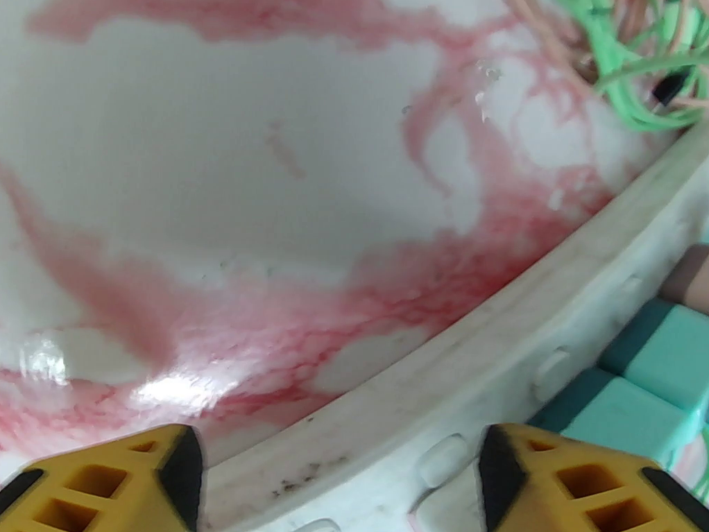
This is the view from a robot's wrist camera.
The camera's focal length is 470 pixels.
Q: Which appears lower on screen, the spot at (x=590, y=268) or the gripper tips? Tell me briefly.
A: The gripper tips are lower in the picture.
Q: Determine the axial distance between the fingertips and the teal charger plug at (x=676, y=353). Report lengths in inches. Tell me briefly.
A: The teal charger plug at (x=676, y=353): 0.8 in.
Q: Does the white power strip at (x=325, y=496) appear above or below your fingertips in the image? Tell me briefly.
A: In the image, the white power strip at (x=325, y=496) is below the fingertips.
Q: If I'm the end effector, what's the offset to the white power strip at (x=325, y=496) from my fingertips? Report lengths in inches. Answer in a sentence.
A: It's 0.1 in right, 0.9 in down and 0.2 in back.
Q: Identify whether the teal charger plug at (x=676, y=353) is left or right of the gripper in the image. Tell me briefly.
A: From what I can see, right.
